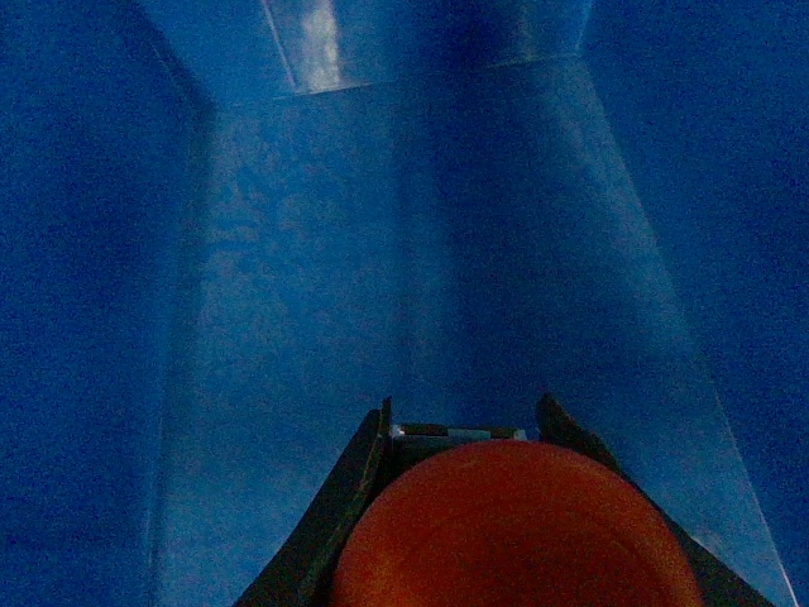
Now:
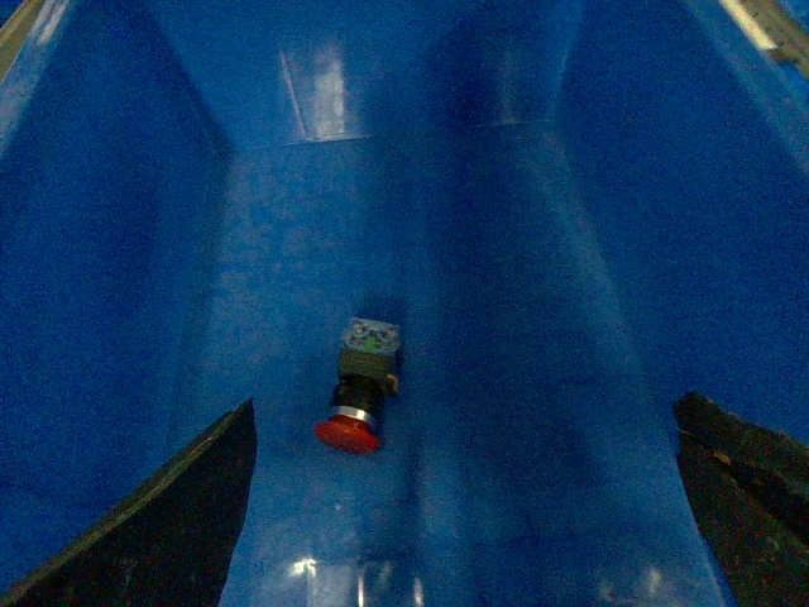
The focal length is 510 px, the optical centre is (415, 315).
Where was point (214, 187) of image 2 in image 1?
[196, 154]
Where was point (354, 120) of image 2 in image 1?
[350, 66]
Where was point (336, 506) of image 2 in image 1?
hidden
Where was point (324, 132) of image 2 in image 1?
[316, 81]
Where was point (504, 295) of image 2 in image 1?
[531, 266]
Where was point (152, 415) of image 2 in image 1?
[141, 423]
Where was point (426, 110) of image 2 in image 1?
[432, 50]
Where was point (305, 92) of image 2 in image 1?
[291, 35]
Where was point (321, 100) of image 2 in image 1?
[311, 44]
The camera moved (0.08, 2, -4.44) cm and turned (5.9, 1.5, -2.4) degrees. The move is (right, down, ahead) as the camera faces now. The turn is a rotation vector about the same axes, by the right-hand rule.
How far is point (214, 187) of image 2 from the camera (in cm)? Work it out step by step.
Same point in image 1: (196, 154)
Lens distortion: small
With the camera's turn undone = (196, 154) rotated by (-5.9, -1.5, 2.4) degrees = (192, 200)
Disparity in x = 192 - 214 = -22 px
Pixels from centre = 192 - 415 = -223 px
Depth = (focal length * move right - pixels from centre * move ahead) / disparity = (510 * 0.08 - (-223) * (-4.44)) / (-22) = (40.8 - 990.12) / (-22) = -949.32 / (-22) = 43.2 cm
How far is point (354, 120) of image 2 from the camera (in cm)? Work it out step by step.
Same point in image 1: (350, 66)
Lens distortion: small
With the camera's turn undone = (350, 66) rotated by (-5.9, -1.5, 2.4) degrees = (349, 125)
Disparity in x = 349 - 354 = -5 px, too small to triangulate
Depth: about 45.0 cm
